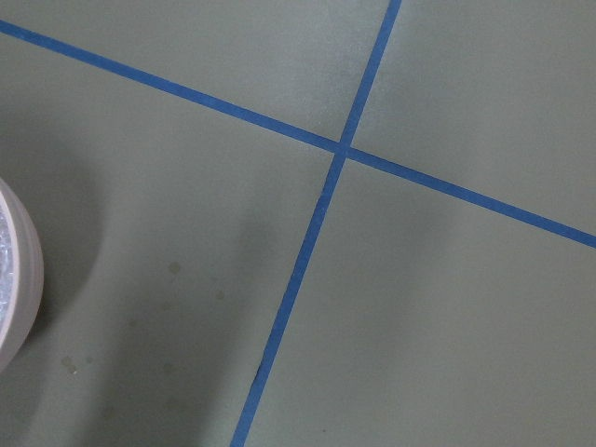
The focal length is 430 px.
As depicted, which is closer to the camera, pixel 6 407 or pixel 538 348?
pixel 6 407

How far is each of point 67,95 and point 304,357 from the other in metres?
0.292

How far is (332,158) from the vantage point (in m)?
0.369

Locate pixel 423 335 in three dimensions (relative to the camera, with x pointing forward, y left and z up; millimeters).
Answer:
(354, -102, -93)

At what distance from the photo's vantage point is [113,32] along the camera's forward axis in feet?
1.212

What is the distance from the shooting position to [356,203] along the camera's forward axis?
36.5 centimetres

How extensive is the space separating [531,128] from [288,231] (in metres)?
0.237

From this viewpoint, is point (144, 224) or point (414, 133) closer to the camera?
point (144, 224)

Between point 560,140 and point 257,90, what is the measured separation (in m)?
0.273

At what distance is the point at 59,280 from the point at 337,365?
0.757 feet

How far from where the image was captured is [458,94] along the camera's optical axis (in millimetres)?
384

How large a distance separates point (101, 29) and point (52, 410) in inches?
12.29

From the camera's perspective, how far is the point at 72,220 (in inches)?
13.62

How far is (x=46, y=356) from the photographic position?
0.331 m

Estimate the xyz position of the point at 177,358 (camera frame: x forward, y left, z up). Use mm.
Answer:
(338, 95, -107)

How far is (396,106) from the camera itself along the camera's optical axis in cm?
37.9

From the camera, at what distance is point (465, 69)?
15.26 inches

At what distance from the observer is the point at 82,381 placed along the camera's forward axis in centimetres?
33.0

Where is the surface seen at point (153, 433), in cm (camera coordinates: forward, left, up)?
(32.9, 11.2, -16.2)

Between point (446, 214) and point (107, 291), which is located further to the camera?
point (446, 214)

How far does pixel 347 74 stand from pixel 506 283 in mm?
226
